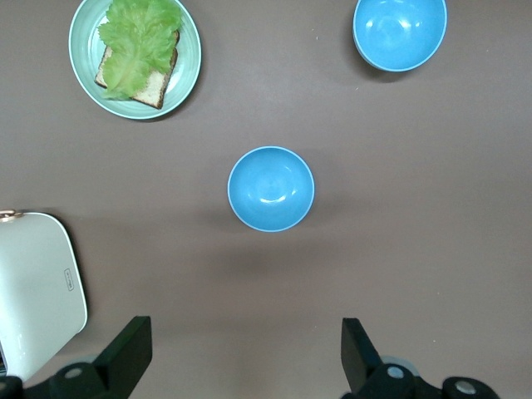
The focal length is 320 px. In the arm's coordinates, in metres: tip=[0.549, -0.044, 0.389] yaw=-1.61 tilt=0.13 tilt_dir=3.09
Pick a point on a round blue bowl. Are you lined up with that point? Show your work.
Round blue bowl: pixel (270, 184)
Where the gripper would land: (262, 191)
Offset right in the picture ≈ 0.014 m
Offset up in the picture ≈ 0.011 m
Picture right, in the arm's axes = (cos(yaw), sin(yaw)) = (cos(-1.61), sin(-1.61)) = (-0.039, -0.999)
Picture up, in the arm's axes = (-sin(yaw), cos(yaw)) = (0.999, -0.039)
Move = offset right × picture right + offset up × picture up = 0.014 × (-0.039, -0.999) + 0.011 × (0.999, -0.039) = (0.010, -0.014) m
Goal = tip + move = (0.549, -0.044) + (0.010, -0.014) = (0.559, -0.058) m
Length of the move = √(0.010² + (-0.014)²) = 0.017 m
Lined up (within 0.02 m)? 0.017 < 0.02, so yes
